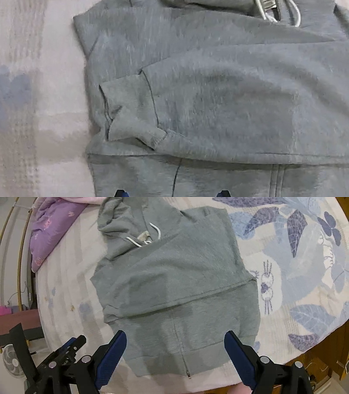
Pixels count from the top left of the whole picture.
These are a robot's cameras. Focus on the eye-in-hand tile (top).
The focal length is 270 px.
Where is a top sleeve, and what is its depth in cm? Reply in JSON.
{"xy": [259, 115], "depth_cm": 31.5}
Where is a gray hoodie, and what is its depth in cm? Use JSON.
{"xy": [238, 93], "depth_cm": 31.4}
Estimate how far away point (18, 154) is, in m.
0.303
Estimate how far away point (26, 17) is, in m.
0.312
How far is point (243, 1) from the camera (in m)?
0.300
